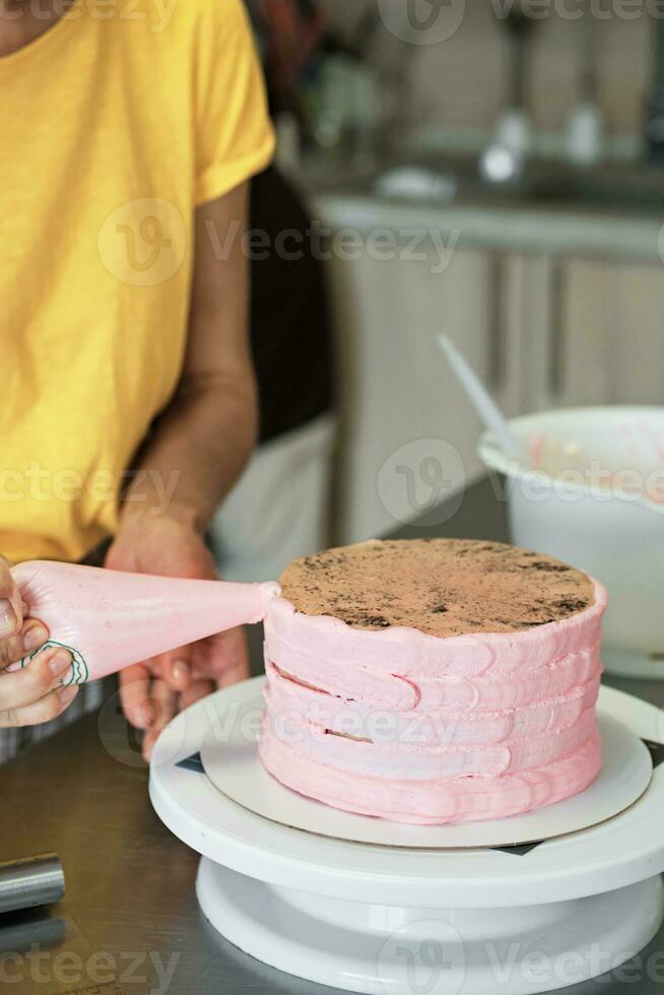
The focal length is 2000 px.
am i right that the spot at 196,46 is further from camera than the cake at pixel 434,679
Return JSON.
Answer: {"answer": true}
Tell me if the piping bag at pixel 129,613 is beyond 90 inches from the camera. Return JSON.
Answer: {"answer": false}
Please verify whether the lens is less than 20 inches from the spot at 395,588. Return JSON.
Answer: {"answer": false}
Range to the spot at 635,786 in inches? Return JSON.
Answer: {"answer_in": 43.6}
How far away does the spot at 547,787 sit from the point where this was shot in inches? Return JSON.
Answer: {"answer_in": 42.9}
